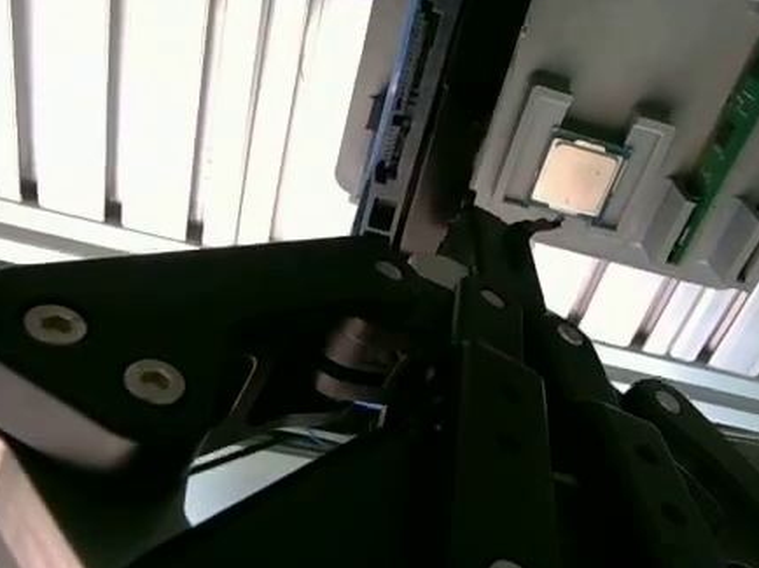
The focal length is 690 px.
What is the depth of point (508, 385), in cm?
9.3
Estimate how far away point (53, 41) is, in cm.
29.2
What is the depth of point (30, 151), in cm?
32.1
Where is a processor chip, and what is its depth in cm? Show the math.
Position in the image: (579, 173)
Edge pixels: (542, 164), (609, 190)
Size in the image = sqrt((609 - 542)**2 + (190 - 164)**2) = 72 px
Real size ~ 3.2 cm
Distance = focal length * real size / size in the image = 690 * 3.2 / 72 = 30.7 cm
